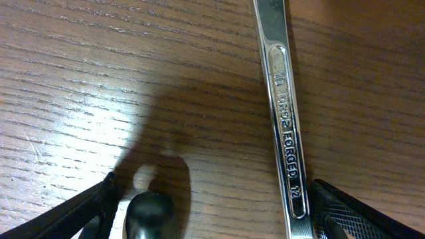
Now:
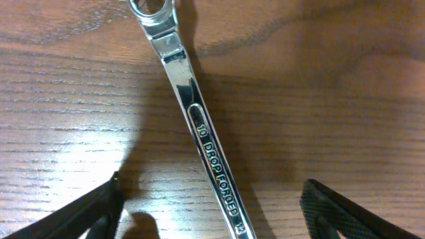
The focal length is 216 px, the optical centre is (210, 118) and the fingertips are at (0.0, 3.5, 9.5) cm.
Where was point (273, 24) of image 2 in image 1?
out of view
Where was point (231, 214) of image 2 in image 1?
[289, 175]
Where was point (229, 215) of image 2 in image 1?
[286, 176]
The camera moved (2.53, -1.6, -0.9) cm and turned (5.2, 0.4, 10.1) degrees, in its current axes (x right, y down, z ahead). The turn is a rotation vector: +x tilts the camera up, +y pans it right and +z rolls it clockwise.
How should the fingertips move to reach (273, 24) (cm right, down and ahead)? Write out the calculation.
Match in image 1: out of view, so can't triangulate
Depth by eye ≈ 8.8 cm
Right of the camera = (x − centre x) × depth / focal length = (273 − 210) × 8.8 / 216 = 2.6 cm
Down from the camera = (y − centre y) × depth / focal length = (24 − 118) × 8.8 / 216 = -3.8 cm
Offset = (right, down, depth) − fingertips = (2.6, -3.8, 8.8) − (0.0, 3.5, 9.5) = (2.6, -7.3, -0.7) cm
Between the fingers? no
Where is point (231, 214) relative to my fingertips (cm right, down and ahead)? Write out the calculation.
Match in image 1: (289, 175)
Lens distortion: small
Corrected for the turn = (289, 175) rotated by (-5.2, -0.4, -10.1) degrees = (300, 181)
Disparity in x = 300 − 231 = 69 px
Pixels from centre = 300 − 210 = 90 px
Depth = (focal length × move right − pixels from centre × move ahead) / disparity = (216 × 2.53 − 90 × (-0.9)) / 69 = (546.48 − (-81)) / 69 = 627.48 / 69 = 9.1 cm
Right of the camera = (x − centre x) × depth / focal length = (231 − 210) × 9.1 / 216 = 0.9 cm
Down from the camera = (y − centre y) × depth / focal length = (214 − 118) × 9.1 / 216 = 4.0 cm
Offset = (right, down, depth) − fingertips = (0.9, 4.0, 9.1) − (0.0, 3.5, 9.5) = (0.9, 0.5, -0.4) cm
Between the fingers? yes
